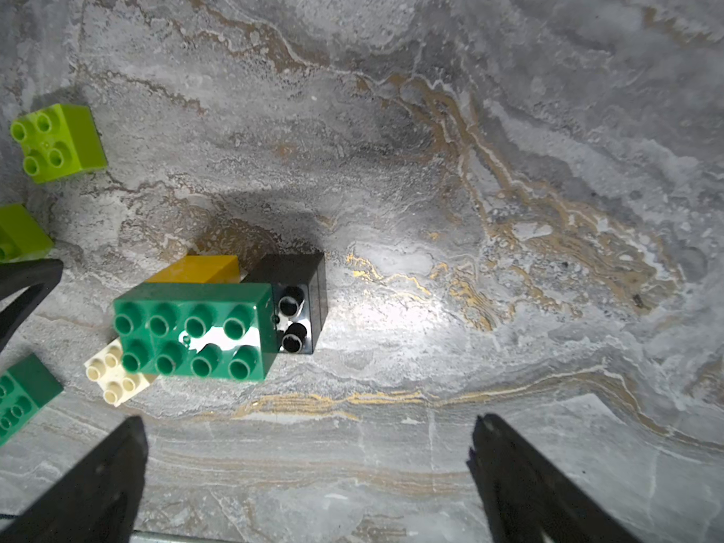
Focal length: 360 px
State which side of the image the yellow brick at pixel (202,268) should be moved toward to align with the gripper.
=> right
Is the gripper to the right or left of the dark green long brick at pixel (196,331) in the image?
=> right
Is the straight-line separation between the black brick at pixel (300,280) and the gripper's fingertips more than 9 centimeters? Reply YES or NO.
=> NO
